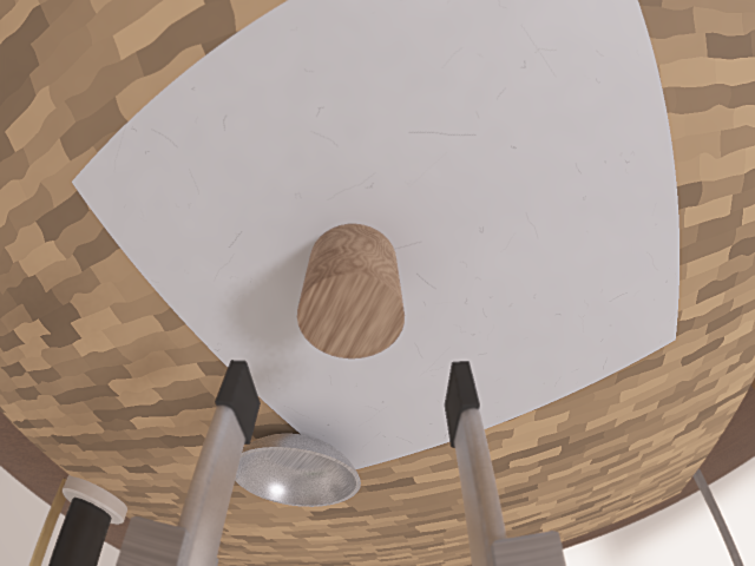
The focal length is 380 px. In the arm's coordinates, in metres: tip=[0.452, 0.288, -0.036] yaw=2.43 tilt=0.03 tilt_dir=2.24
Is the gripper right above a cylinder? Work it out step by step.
Cylinder: pixel (352, 294)
Where the gripper would land: (350, 336)
Gap right in the picture ≈ 0.001 m
Gap up in the picture ≈ 0.020 m
Picture right, in the arm's axes = (cos(yaw), sin(yaw)) = (cos(2.43), sin(2.43)) = (-0.757, 0.653)
Picture up, in the arm's axes = (-sin(yaw), cos(yaw)) = (-0.653, -0.757)
Move = gap right × picture right + gap up × picture up = 0.001 × (-0.757, 0.653) + 0.020 × (-0.653, -0.757) = (-0.014, -0.014) m
Target = tip + move = (0.452, 0.288) + (-0.014, -0.014) = (0.438, 0.274) m
Length of the move = √((-0.014)² + (-0.014)²) = 0.01980 m
Lined up (within 0.02 m)? 0.01980 < 0.02, so yes
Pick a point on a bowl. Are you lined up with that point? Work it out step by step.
Bowl: pixel (296, 471)
Where the gripper would land: (350, 336)
Gap right in the picture ≈ -0.052 m
Gap up in the picture ≈ -0.171 m
Picture right, in the arm's axes = (cos(yaw), sin(yaw)) = (cos(2.43), sin(2.43)) = (-0.757, 0.653)
Picture up, in the arm's axes = (-sin(yaw), cos(yaw)) = (-0.653, -0.757)
Move = gap right × picture right + gap up × picture up = -0.052 × (-0.757, 0.653) + (-0.171) × (-0.653, -0.757) = (0.151, 0.095) m
Target = tip + move = (0.452, 0.288) + (0.151, 0.095) = (0.603, 0.383) m
Length of the move = √(0.151² + 0.095²) = 0.178 m
Lined up (within 0.02 m)? 0.178 ≥ 0.02, so no
